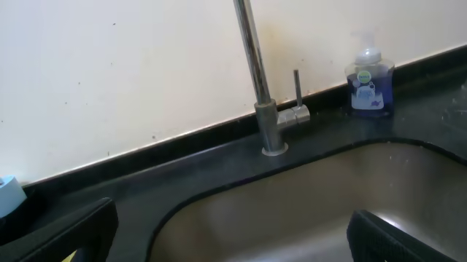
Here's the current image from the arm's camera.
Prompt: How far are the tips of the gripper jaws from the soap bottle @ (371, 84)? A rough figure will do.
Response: It measures 41 cm.

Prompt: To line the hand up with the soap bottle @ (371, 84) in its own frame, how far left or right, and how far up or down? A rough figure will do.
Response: Shift 23 cm right and 4 cm down.

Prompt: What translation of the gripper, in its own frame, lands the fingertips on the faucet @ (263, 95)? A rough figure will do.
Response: You'd move 4 cm right, 5 cm down and 29 cm forward.

